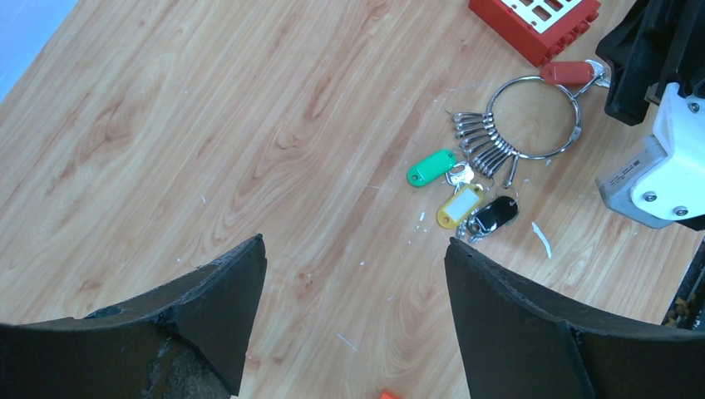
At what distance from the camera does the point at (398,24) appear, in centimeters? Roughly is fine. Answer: Roughly 38cm.
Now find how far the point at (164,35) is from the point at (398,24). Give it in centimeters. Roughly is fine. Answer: Roughly 27cm.
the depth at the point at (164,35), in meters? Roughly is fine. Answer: Roughly 0.41m.
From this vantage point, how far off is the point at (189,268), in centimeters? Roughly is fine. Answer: Roughly 35cm.
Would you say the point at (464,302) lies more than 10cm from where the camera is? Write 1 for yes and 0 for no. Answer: 1
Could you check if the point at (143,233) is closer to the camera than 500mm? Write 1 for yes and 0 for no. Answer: 1
